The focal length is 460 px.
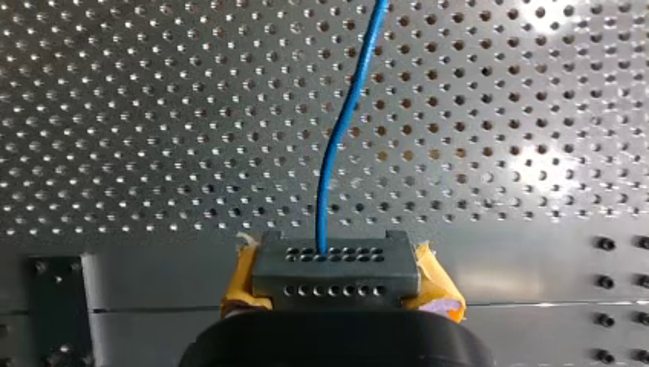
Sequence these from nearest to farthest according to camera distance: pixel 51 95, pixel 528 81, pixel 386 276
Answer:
pixel 386 276 < pixel 528 81 < pixel 51 95

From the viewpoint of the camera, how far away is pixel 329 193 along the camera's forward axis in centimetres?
36.5

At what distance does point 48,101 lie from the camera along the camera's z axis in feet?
1.217

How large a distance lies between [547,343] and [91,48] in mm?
429

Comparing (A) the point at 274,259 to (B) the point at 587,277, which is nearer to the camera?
(A) the point at 274,259

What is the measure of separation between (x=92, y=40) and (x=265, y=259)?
33.1 cm

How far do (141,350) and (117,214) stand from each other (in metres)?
0.117

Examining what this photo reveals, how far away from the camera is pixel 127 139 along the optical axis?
371 millimetres

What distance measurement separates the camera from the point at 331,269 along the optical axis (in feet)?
0.364

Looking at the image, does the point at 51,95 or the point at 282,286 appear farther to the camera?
the point at 51,95

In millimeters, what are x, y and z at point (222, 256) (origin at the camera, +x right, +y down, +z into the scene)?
(-85, 49, 376)

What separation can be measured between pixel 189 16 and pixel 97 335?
273 millimetres

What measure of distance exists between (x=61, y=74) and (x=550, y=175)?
389 millimetres

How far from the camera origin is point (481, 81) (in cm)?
34.8

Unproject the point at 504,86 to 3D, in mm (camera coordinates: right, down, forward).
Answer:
(133, -83, 347)

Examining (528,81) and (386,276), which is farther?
(528,81)

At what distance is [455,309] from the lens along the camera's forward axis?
0.114 m

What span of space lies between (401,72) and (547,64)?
107mm

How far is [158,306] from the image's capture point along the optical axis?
385mm

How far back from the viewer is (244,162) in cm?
36.6

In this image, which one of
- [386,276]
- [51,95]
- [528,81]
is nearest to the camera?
[386,276]

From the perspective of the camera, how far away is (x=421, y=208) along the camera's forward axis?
0.361 m

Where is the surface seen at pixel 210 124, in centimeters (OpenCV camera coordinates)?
(-9.2, -5.7, 36.5)
